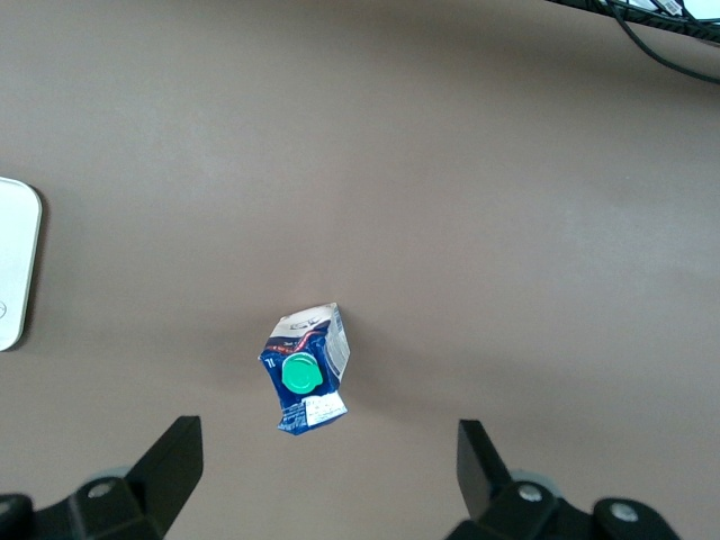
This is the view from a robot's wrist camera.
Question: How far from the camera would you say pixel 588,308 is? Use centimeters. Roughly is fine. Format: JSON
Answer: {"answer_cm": 56}

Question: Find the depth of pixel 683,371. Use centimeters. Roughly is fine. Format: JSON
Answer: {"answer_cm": 57}

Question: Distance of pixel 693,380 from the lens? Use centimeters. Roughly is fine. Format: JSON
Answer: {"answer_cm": 57}

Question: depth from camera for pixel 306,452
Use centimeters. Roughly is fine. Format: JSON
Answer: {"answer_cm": 57}

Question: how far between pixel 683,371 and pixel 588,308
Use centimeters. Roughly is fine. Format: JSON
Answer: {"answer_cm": 15}

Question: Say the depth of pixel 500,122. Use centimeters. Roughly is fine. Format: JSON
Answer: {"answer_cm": 54}

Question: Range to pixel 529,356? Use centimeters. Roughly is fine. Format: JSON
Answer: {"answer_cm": 56}

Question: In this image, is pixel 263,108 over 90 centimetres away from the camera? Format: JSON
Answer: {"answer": false}

